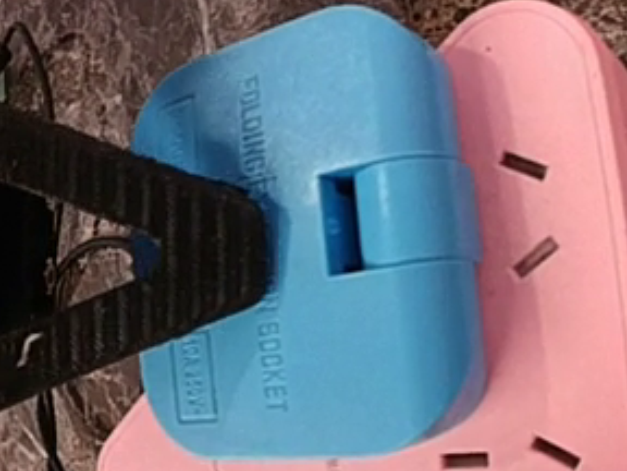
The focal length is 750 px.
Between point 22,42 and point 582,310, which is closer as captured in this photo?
point 582,310

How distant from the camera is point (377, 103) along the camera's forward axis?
10.1 cm

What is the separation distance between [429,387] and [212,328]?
36mm

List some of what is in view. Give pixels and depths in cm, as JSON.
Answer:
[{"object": "plug", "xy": [314, 267], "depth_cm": 10.4}]

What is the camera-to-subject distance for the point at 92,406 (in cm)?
25.9

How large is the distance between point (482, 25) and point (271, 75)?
0.109 ft

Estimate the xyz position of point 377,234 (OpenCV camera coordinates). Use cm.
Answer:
(0.9, 0.0, 9.9)

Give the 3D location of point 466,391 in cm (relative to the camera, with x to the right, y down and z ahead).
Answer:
(2.1, 2.1, 9.8)

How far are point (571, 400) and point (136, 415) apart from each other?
3.47 inches

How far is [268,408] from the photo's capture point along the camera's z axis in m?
0.106

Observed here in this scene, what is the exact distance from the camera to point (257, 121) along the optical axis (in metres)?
0.112

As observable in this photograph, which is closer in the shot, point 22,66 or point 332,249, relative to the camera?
point 332,249

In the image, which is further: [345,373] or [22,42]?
[22,42]

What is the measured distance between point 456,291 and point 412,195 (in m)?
0.014

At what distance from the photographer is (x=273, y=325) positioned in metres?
0.107

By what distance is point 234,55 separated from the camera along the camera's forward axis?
116mm

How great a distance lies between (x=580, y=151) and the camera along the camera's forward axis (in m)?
0.100

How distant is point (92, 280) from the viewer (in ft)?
0.849
